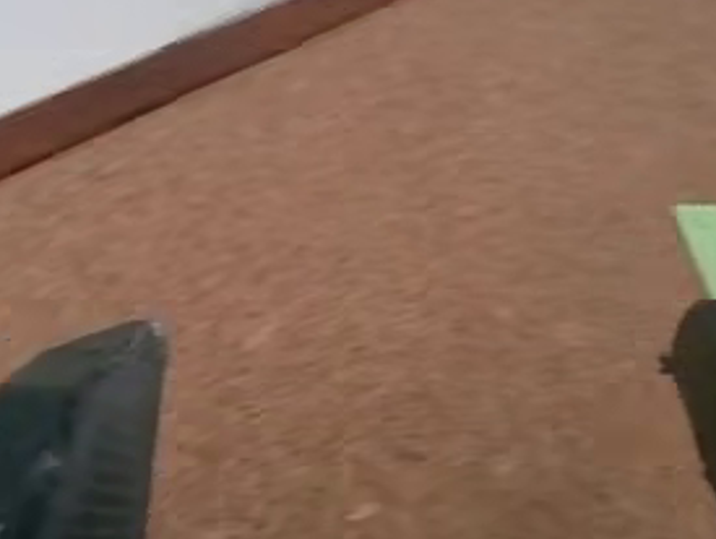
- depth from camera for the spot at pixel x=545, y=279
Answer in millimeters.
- The camera is 205 millimeters from the spot at pixel x=545, y=279.
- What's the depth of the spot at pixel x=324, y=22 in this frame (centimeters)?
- Looks like 27.2 centimeters.
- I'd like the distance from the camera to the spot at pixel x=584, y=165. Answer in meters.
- Somewhere near 0.236 meters.
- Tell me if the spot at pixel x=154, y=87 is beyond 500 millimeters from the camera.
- no
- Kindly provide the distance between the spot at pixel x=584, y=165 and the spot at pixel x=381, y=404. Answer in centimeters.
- About 9.0 centimeters, straight-line.
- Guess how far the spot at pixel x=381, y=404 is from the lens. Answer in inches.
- 6.9 inches from the camera.
